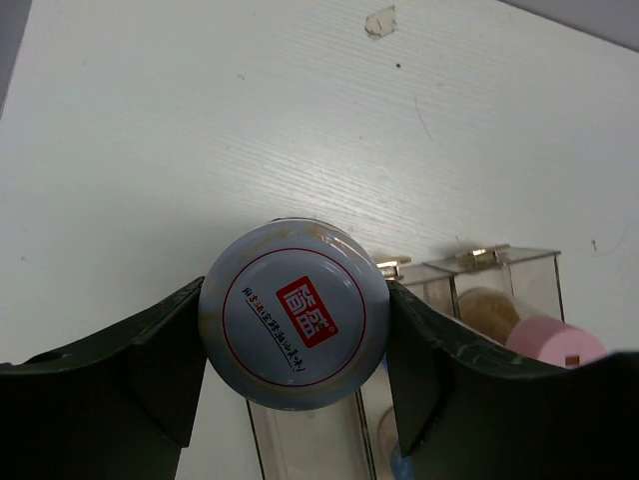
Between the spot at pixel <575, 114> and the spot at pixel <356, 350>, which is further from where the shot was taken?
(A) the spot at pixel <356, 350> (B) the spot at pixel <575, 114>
B
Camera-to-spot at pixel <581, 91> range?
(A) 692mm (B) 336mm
B
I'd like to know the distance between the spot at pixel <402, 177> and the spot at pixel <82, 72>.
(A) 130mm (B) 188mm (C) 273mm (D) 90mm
C
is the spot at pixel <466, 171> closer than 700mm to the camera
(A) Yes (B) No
A
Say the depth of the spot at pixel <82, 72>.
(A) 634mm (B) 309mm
B
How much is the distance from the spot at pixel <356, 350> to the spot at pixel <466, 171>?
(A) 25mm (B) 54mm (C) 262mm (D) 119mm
C
